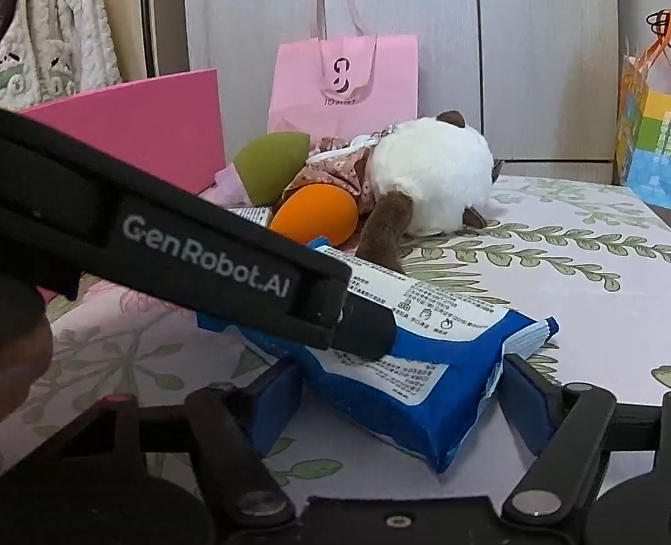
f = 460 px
[request] the depth at the pack @ column 428, row 383? Tell me briefly.
[reply] The depth is 0.130 m.
[request] For my depth test, please say which of the point at column 396, row 88 and the point at column 264, row 481 is the farther object. Tell me briefly.
[reply] The point at column 396, row 88 is the farther one.
[request] Depth reading at the point at column 569, row 230? Tell me briefly.
[reply] Somewhere near 0.272 m.
[request] Who is nearer to the camera, the point at column 554, row 451 or the point at column 427, row 213? Tell me briefly.
[reply] The point at column 554, row 451 is closer.
[request] Guess how far the point at column 159, row 261 is from the lens. Tell me briefly.
[reply] About 0.070 m.
[request] Find the distance between the point at column 143, row 281 and the camera. Tell me briefly.
[reply] That's 0.068 m.
[request] How far apart are the point at column 427, row 213 and the pack @ column 428, row 383 in real space, point to point? Tell me briefly.
[reply] 0.142 m or so.
[request] Tell me the distance between the point at column 264, row 481 and the point at column 159, row 261. Tell me briefly.
[reply] roughly 0.037 m
